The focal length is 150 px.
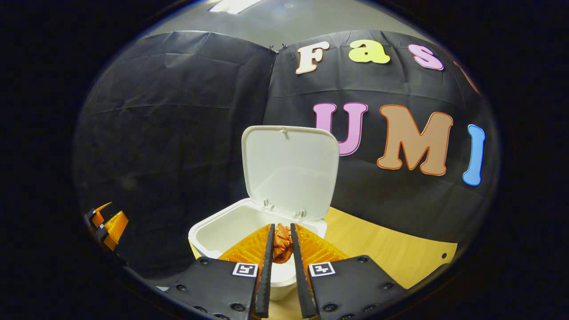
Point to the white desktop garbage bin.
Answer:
[222,228]

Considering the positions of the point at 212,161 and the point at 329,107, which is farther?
the point at 212,161

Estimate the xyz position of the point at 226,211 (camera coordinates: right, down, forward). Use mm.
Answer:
(-102, 84, 265)

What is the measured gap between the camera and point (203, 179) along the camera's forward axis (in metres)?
1.014

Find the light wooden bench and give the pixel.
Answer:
(391, 253)

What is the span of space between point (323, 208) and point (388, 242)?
52.7cm

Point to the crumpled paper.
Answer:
(282, 238)

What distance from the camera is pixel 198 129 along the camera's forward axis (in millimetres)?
882

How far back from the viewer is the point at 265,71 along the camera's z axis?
2.951ft

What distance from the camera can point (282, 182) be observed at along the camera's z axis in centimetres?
25.0

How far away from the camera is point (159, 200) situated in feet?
2.500

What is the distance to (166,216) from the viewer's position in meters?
0.797

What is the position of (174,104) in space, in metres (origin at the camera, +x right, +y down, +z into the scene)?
(-0.719, -0.538, 0.697)

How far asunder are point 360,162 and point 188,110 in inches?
44.18

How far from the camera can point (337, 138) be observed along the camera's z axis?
689 millimetres

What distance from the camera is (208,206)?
1.068 metres

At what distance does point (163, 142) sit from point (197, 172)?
1.211 feet

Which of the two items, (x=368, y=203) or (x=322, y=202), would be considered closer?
(x=322, y=202)

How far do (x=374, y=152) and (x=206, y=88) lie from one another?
45.62 inches

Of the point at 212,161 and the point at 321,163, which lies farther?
the point at 212,161
